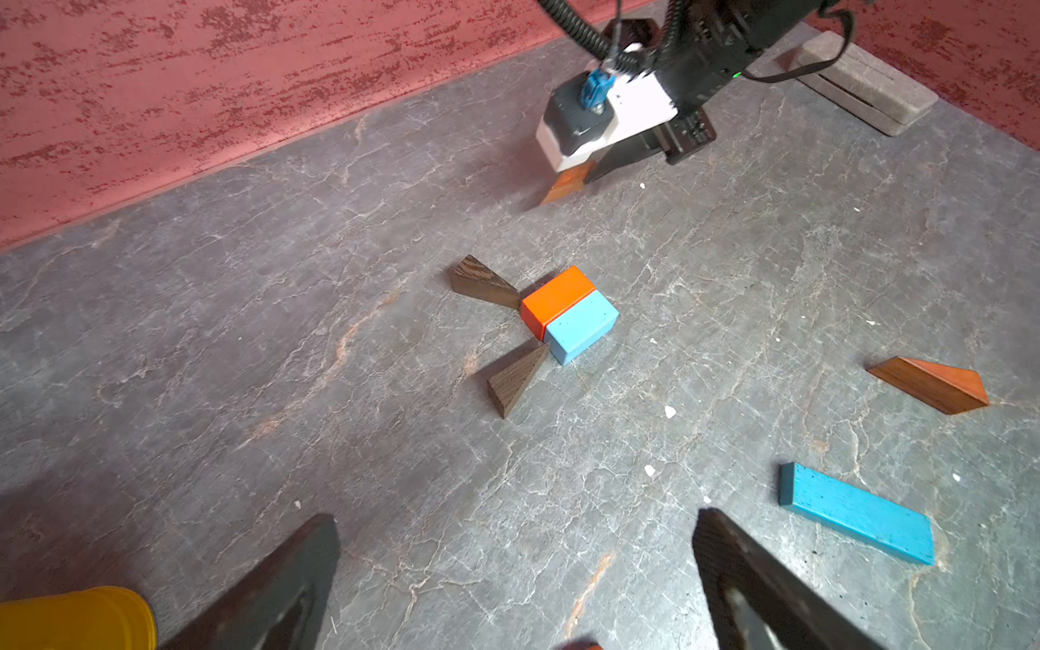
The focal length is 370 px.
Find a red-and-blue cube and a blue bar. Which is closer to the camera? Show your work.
Red-and-blue cube: pixel (567, 312), depth ≈ 30.4 cm
Blue bar: pixel (854, 513), depth ≈ 25.4 cm
Compare the depths: 25.4 < 30.4
Closer to the camera: blue bar
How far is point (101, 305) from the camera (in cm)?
33.3
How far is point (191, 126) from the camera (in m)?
0.40
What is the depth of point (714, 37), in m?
0.22
